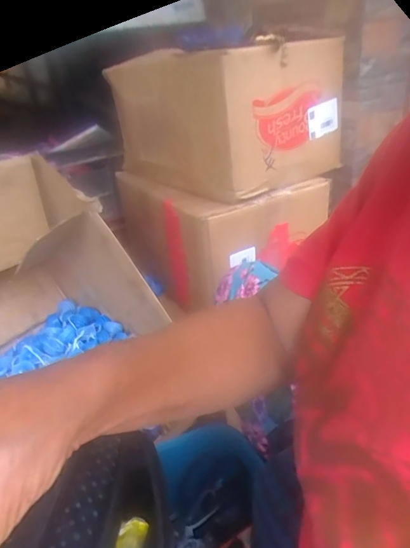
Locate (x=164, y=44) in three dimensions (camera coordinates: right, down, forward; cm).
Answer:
(-5.7, -32.6, 59.4)

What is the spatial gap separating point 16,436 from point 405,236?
18.7 cm

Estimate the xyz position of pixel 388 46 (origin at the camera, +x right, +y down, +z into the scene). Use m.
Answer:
(0.304, -0.376, 0.693)

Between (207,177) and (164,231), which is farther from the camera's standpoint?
(164,231)

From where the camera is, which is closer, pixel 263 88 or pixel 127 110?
pixel 263 88

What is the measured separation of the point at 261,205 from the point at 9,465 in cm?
56.7

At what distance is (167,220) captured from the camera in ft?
2.34

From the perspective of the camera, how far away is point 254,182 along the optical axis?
25.00 inches

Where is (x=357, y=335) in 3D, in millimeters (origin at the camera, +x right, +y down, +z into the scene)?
(79, 32, 216)

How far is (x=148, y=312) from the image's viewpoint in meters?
0.70

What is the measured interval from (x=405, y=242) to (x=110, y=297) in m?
0.65

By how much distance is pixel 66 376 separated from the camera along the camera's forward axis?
0.17 metres

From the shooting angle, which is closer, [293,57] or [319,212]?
[293,57]

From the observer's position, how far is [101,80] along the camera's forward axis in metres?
0.76

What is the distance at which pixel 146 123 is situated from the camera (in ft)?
2.30

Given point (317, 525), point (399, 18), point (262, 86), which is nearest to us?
point (317, 525)

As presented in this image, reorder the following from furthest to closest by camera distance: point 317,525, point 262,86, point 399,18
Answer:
point 399,18 > point 262,86 > point 317,525

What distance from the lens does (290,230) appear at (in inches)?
27.94

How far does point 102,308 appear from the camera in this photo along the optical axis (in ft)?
2.72

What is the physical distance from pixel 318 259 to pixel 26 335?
0.69m

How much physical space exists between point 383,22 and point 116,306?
0.66 metres

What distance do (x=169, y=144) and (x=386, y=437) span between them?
60.4 centimetres

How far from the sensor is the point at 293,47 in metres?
0.61
